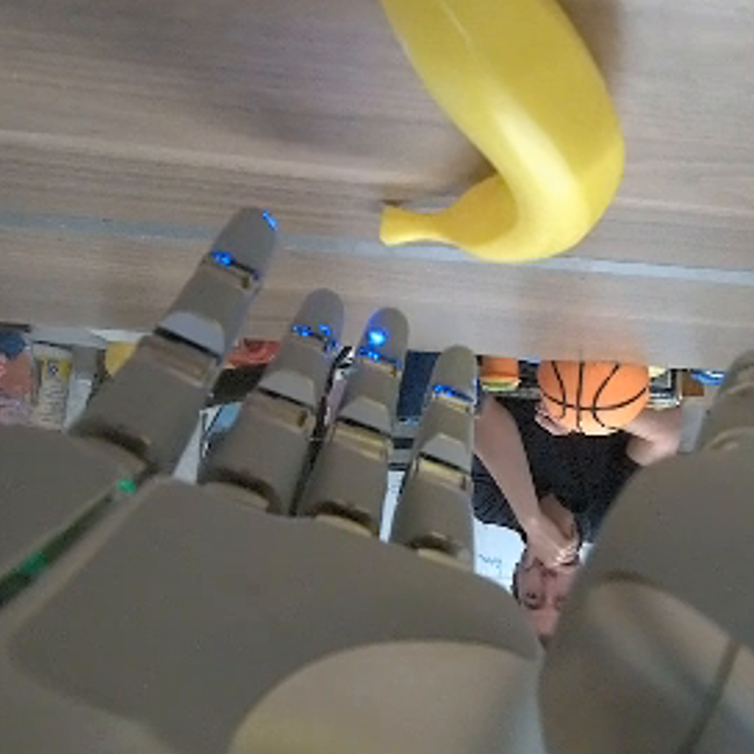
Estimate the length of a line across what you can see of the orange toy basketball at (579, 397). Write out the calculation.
Physical size: about 10.5 cm
Endpoints: (541, 397), (647, 397)
Size in the image = 647 - 541 = 106 px
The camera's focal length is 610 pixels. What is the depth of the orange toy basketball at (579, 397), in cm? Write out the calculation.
Depth = focal length * physical size / size in the image = 610 * 10.5 / 106 = 60.4 cm
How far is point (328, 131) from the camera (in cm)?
21.8
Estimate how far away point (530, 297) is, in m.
0.398
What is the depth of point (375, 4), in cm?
15.8
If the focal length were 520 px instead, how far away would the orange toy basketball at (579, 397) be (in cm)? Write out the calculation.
Depth = focal length * physical size / size in the image = 520 * 10.5 / 106 = 51.5 cm
